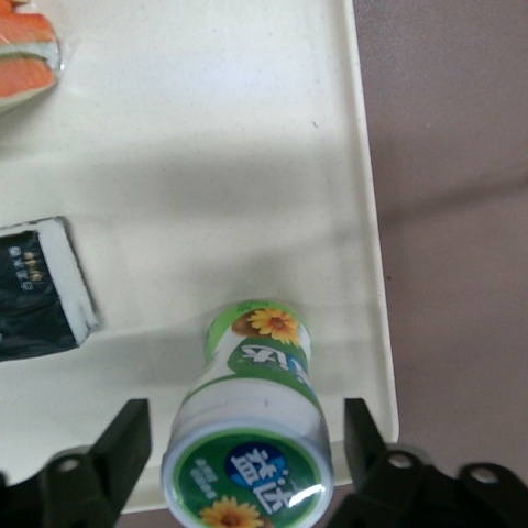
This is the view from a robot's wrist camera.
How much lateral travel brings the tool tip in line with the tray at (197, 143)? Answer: Left: 0.023 m.
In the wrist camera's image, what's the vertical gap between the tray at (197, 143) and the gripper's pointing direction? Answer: Up: 0.100 m.
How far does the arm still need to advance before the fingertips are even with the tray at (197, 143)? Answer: Approximately 0.033 m.
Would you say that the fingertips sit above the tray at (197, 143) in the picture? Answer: No.
